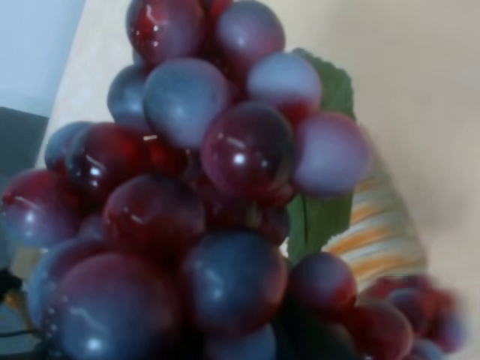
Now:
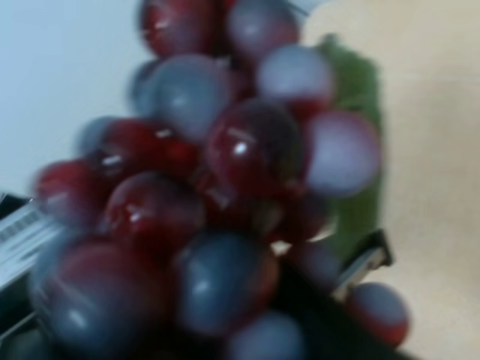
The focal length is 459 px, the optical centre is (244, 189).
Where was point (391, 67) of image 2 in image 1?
out of view
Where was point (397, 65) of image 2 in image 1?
out of view
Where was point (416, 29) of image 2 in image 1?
out of view
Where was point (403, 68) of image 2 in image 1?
out of view
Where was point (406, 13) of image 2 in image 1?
out of view
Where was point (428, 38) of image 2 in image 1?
out of view
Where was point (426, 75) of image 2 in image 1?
out of view
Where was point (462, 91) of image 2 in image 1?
out of view
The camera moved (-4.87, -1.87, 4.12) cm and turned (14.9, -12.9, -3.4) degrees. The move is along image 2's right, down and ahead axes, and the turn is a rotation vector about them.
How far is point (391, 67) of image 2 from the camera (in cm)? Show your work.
Match in image 1: out of view, so can't triangulate
Depth by eye ≈ 49.7 cm
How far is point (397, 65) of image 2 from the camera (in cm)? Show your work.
Match in image 1: out of view, so can't triangulate
Depth by eye ≈ 49.0 cm
